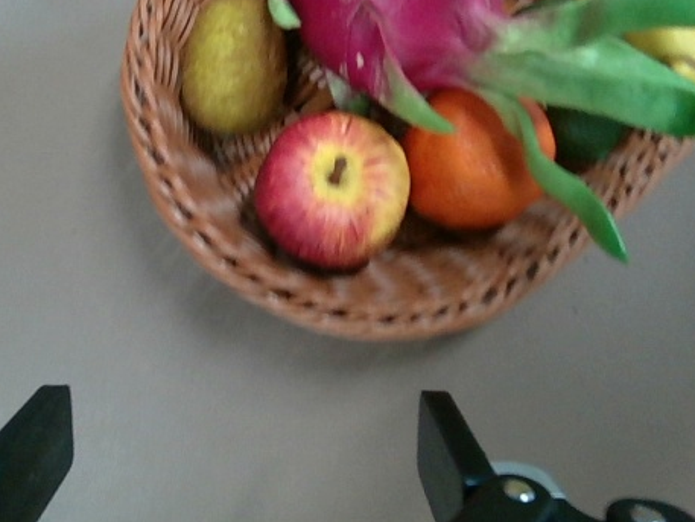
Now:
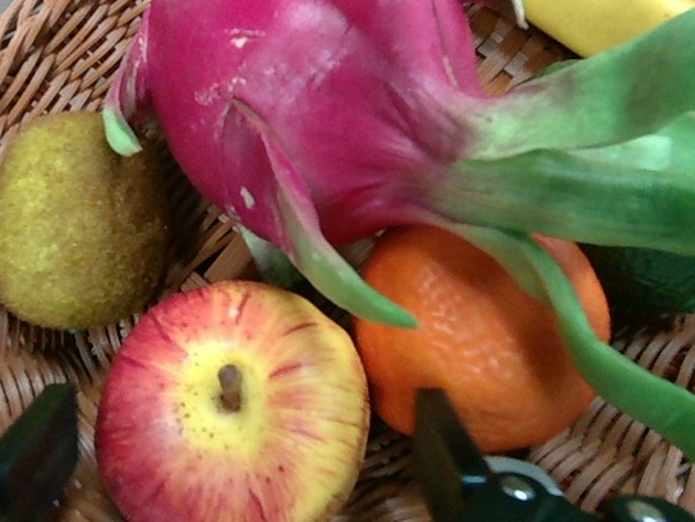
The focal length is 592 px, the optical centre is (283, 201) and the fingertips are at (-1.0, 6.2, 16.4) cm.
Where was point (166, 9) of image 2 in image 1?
out of view
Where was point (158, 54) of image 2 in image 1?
out of view
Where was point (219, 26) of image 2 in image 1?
out of view
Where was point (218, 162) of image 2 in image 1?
[346, 37]
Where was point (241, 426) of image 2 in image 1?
[346, 189]
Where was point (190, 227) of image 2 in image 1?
[292, 81]
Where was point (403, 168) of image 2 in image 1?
[453, 54]
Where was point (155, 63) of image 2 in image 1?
out of view
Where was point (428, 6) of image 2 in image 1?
out of view
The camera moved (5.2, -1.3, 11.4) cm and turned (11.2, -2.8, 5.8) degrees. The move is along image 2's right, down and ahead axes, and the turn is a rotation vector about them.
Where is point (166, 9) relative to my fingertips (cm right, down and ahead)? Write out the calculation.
Match in image 1: out of view, so can't triangulate
Depth ≈ 16.7 cm
Right of the camera = (x − centre x) × depth ÷ focal length = (166 − 283) × 16.7 ÷ 592 = -3.3 cm
Down from the camera = (y − centre y) × depth ÷ focal length = (9 − 201) × 16.7 ÷ 592 = -5.4 cm
From the fingertips = (right, down, depth) − fingertips = (-3.3, -5.4, 16.7) − (-1.0, 6.2, 16.4) = (-2.3, -11.6, 0.3) cm
Would the fingertips close on that exact spot? no
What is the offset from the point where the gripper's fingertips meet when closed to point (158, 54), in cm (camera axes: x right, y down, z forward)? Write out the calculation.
Match in image 1: out of view, so can't triangulate
Depth ≈ 16.8 cm
Right of the camera = (x − centre x) × depth ÷ focal length = (158 − 283) × 16.8 ÷ 592 = -3.5 cm
Down from the camera = (y − centre y) × depth ÷ focal length = (54 − 201) × 16.8 ÷ 592 = -4.2 cm
From the fingertips = (right, down, depth) − fingertips = (-3.5, -4.2, 16.8) − (-1.0, 6.2, 16.4) = (-2.5, -10.4, 0.4) cm
Would the fingertips close on that exact spot? no
